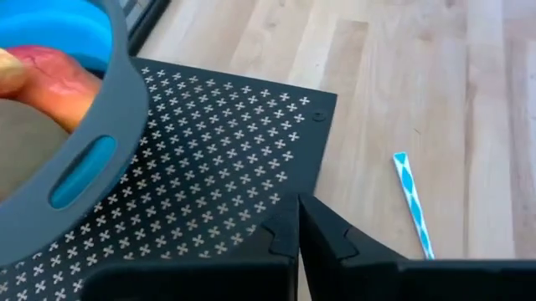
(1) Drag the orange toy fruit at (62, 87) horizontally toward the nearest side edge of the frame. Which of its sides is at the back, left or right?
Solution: right
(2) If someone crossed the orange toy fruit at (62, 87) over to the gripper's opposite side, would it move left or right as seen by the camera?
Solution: right
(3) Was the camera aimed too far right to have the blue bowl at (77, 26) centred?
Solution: yes
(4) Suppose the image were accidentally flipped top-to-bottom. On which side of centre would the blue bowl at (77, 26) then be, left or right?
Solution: left
